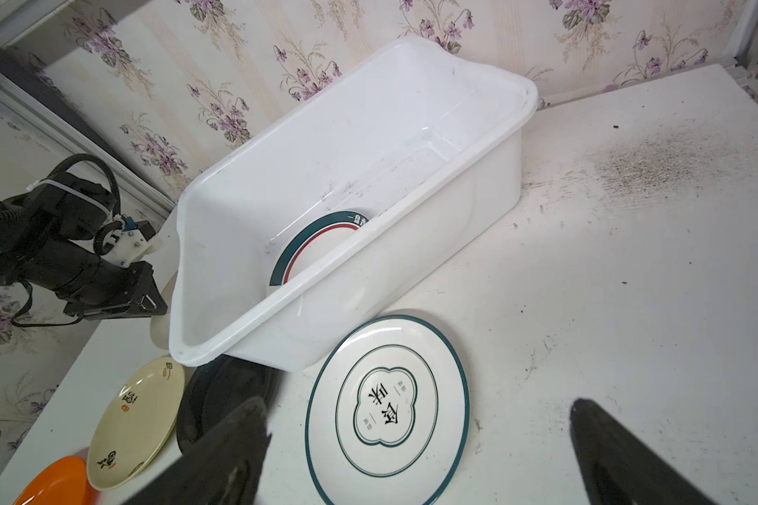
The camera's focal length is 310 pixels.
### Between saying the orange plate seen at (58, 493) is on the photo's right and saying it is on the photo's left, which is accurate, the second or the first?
the second

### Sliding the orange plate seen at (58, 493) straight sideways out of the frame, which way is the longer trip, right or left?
right

